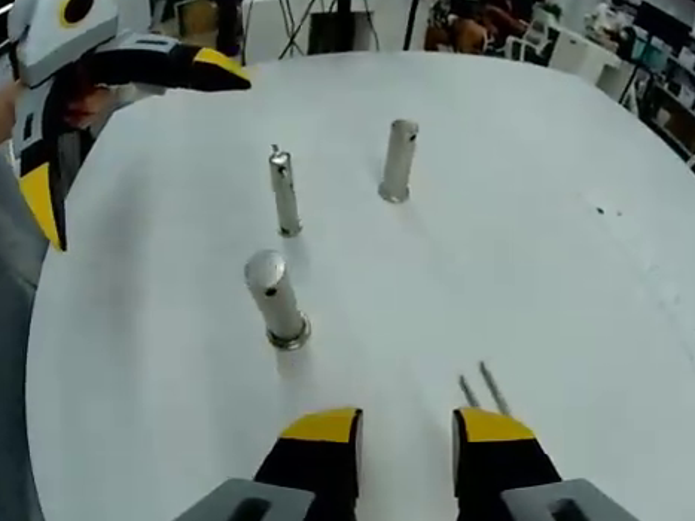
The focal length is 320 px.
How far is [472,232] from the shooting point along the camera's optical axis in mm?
229

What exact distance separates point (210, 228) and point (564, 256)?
0.939 feet

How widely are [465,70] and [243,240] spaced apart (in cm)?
50.2

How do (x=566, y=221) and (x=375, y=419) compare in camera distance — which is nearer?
(x=375, y=419)

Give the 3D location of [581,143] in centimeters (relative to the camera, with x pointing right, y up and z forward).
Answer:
(33.3, 17.8, 34.6)

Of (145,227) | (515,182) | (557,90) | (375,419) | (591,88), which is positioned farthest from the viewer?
(591,88)

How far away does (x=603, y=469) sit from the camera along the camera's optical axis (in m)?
0.115

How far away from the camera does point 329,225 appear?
9.10 inches

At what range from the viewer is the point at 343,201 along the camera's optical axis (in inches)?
9.70

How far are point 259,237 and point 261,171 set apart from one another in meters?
0.079

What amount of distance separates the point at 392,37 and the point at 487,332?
2.068 m

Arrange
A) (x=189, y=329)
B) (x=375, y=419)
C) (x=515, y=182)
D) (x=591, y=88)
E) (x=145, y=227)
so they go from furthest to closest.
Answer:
1. (x=591, y=88)
2. (x=515, y=182)
3. (x=145, y=227)
4. (x=189, y=329)
5. (x=375, y=419)

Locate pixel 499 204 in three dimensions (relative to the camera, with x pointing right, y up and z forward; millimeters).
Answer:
(131, 50, 250)

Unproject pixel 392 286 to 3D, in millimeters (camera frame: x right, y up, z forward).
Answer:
(28, -17, 200)

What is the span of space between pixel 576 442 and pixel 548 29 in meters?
3.761

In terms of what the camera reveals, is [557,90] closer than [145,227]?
No

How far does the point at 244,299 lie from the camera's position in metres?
0.194

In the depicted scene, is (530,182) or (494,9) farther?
(494,9)

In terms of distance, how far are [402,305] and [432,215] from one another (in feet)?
0.282

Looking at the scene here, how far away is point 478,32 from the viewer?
63.28 inches

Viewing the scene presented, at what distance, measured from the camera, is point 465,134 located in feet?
1.050

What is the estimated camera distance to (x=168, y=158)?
0.959ft

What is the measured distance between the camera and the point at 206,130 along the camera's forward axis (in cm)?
32.3
